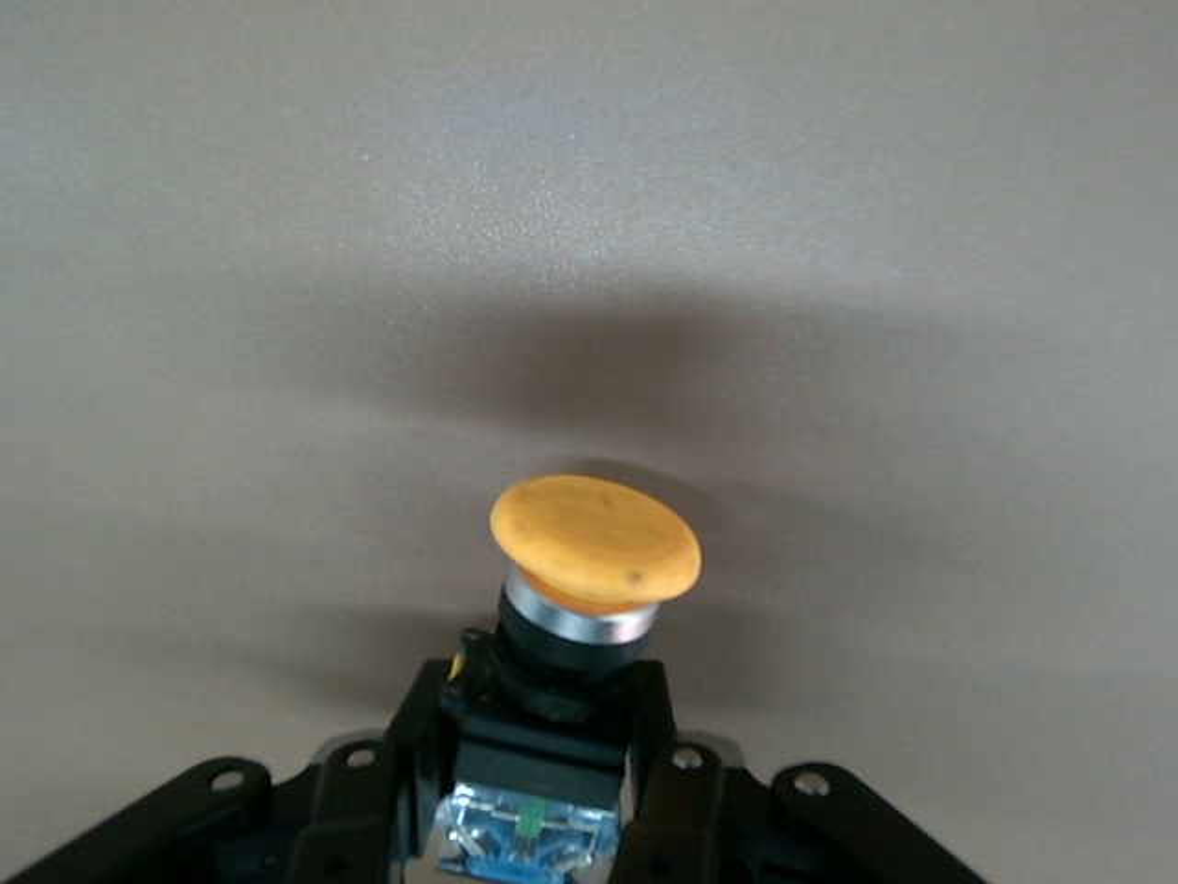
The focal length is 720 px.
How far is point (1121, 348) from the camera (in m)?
0.162
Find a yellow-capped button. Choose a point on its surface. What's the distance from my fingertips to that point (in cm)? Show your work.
Where the fingertips would meet: pixel (546, 704), depth: about 16.4 cm
Yellow-capped button: pixel (595, 544), depth: about 12.4 cm
Forward = object depth - fingertip depth = 12.4 - 16.4 = -4.0 cm
Right of the fingertips: about 1.1 cm
Down from the fingertips: about -4.3 cm
Total distance = sqrt(forward^2 + right^2 + down^2) = sqrt((-4.0)^2 + 1.1^2 + (-4.3)^2) = 6.0 cm
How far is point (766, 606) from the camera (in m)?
0.179
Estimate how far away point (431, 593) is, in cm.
18.2
